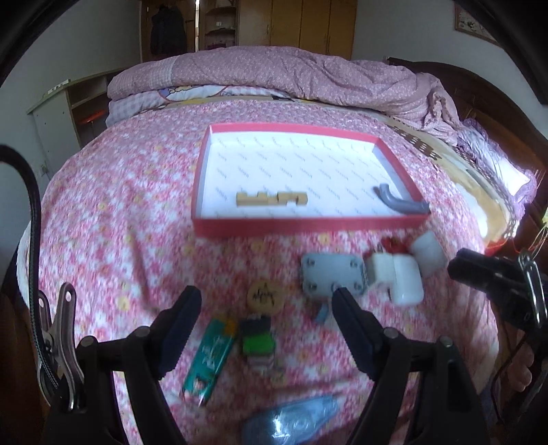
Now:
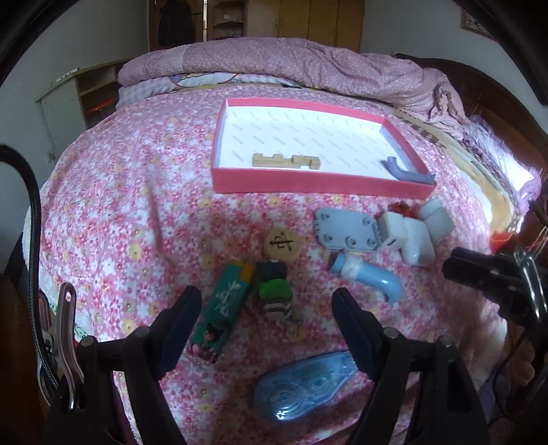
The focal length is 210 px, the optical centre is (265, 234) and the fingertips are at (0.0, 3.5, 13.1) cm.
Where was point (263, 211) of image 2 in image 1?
[247, 258]
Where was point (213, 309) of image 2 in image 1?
[200, 361]
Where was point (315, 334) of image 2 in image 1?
[297, 380]
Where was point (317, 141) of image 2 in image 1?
[305, 171]
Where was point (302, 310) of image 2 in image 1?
[285, 359]
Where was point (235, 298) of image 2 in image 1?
[220, 352]
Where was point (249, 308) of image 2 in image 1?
[234, 358]
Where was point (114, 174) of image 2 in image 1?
[98, 214]
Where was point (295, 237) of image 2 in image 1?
[278, 287]
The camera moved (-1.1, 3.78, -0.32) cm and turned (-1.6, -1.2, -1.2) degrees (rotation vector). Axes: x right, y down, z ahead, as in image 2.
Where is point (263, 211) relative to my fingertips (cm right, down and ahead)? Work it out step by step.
Same point in image 1: (247, 258)
Lens distortion: small
Corrected for the turn = (247, 258) rotated by (1.6, 1.2, 1.2) degrees = (251, 252)
Disparity in y = 252 - 211 = 41 px
Pixels from centre = 252 - 234 = 18 px
Depth = (focal length * move down - pixels from centre * move ahead) / disparity = (210 * 3.78 - 18 * (-0.32)) / 41 = (793.8 - (-5.76)) / 41 = 799.56 / 41 = 19.5 cm
Right of the camera = (x - centre x) * depth / focal length = (263 - 265) * 19.5 / 210 = -0.2 cm
Down from the camera = (y - centre y) * depth / focal length = (211 - 234) * 19.5 / 210 = -2.1 cm
Offset = (right, down, depth) - fingertips = (-0.2, -2.1, 19.5) - (0.0, 3.5, 13.1) = (-0.2, -5.6, 6.4) cm
If I closed now, would that point be between the fingertips? no
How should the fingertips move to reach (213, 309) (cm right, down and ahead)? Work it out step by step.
Same point in image 1: (200, 361)
Lens distortion: too large to triangulate
Depth by eye ≈ 13.8 cm
Right of the camera ≈ -3.6 cm
Down from the camera ≈ 5.3 cm
Offset = (right, down, depth) - fingertips = (-3.6, 5.3, 13.8) - (0.0, 3.5, 13.1) = (-3.6, 1.8, 0.7) cm
If I closed now, would that point be between the fingertips? no
